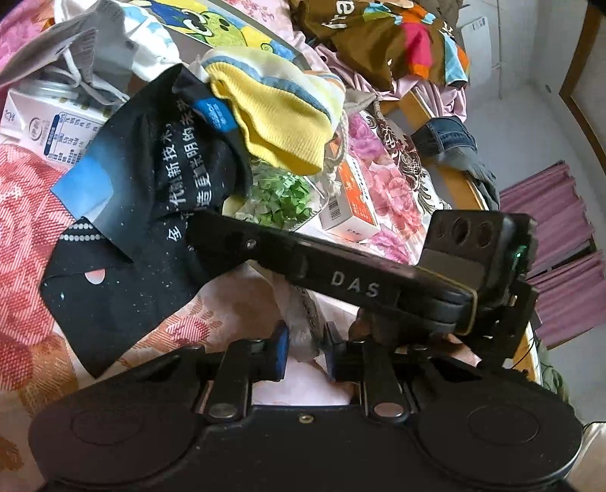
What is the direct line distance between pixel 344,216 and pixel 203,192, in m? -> The distance of pixel 344,216 from pixel 203,192 is about 0.219 metres.
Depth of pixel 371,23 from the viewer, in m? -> From the lens, pixel 371,23 is about 0.510 metres away.
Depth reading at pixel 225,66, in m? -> Looking through the camera, pixel 225,66 is about 0.137 metres away.
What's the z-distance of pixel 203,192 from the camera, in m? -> The camera is separated from pixel 203,192 by 0.136 metres.
